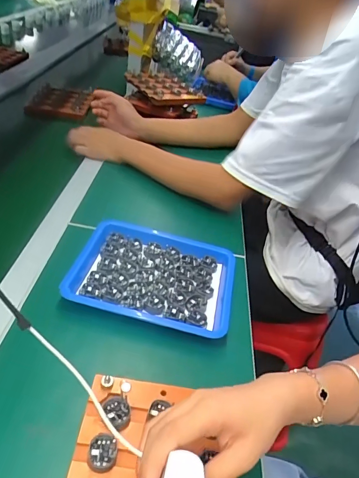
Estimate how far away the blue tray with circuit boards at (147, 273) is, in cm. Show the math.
Endpoints: (62, 278), (229, 323)
Real size ≈ 24.5 cm
Size in pixels = √((229 − 62)² + (323 − 278)²) = 173 px
Focal length ≈ 360 px
Distance = focal length × real size ÷ size in pixels = 360 × 24.5 ÷ 173 = 51.0 cm
